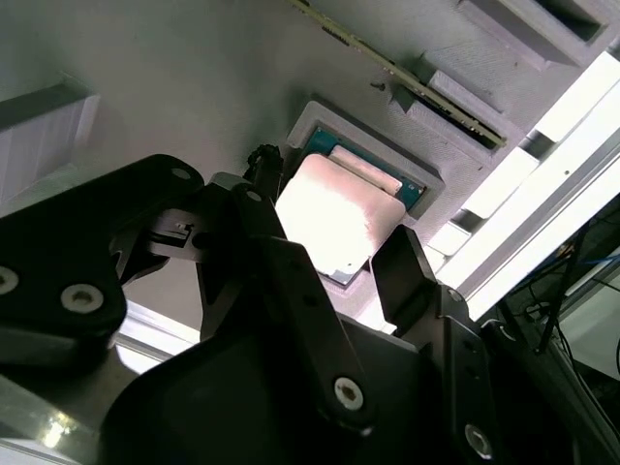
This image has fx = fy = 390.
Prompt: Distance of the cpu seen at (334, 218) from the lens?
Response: It's roughly 5.7 inches from the lens.

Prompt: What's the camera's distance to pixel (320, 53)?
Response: I'd say 5.1 inches.

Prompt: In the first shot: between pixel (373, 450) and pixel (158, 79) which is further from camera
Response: Pixel (158, 79) is deeper.

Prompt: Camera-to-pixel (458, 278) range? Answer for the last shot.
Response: Depth: 7.2 inches.

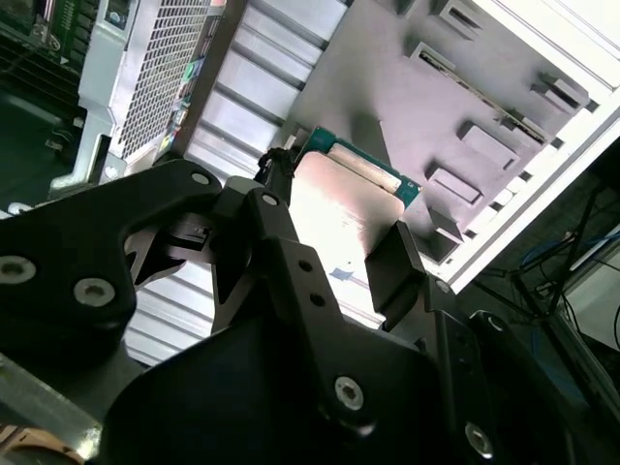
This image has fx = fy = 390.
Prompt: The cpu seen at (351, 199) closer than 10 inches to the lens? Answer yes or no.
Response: Yes

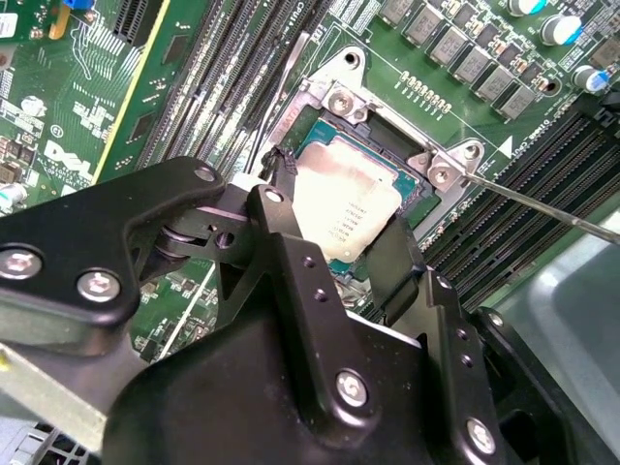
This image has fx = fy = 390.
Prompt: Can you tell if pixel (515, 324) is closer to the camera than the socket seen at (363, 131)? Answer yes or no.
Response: No

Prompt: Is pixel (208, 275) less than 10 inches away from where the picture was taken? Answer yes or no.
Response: Yes

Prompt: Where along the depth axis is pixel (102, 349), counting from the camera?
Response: Maybe 2.5 inches.

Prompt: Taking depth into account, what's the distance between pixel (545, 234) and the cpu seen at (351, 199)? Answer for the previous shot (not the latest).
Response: It's about 57.1 inches.

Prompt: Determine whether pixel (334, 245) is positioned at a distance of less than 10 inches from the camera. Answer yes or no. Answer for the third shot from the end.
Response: Yes

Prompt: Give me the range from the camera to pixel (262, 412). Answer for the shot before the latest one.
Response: 2.5 inches, roughly.

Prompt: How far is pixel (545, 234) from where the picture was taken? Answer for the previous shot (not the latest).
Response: Looks like 52.7 inches.

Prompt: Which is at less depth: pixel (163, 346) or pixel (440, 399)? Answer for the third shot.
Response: Pixel (440, 399) is closer.

